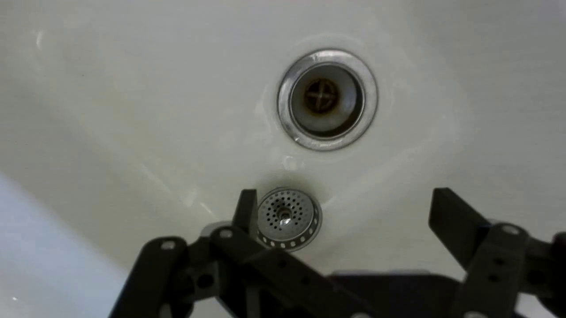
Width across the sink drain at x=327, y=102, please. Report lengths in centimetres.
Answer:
Just about 11.2cm.
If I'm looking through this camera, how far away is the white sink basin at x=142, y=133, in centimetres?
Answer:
Depth: 35.9cm.
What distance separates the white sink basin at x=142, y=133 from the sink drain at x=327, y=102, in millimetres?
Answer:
Roughly 208mm in a straight line.
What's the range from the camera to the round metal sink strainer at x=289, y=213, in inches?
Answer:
That's 15.5in.
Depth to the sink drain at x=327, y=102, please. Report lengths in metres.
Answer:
0.366m.
